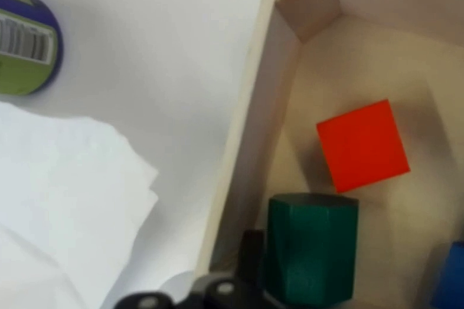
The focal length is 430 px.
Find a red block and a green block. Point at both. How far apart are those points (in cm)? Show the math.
Red block: pixel (363, 145), depth ≈ 17.5 cm
Green block: pixel (310, 250), depth ≈ 17.1 cm
Offset across the image ≈ 4.7 cm
Depth offset = 17.5 - 17.1 = 0.4 cm
Total distance = √(offset across the image² + depth offset²) = √(4.7² + 0.4²) = 4.7 cm
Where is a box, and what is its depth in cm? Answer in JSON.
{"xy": [447, 20], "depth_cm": 16.8}
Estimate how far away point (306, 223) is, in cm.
16.9
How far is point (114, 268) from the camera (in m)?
0.238
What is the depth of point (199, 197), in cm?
22.6
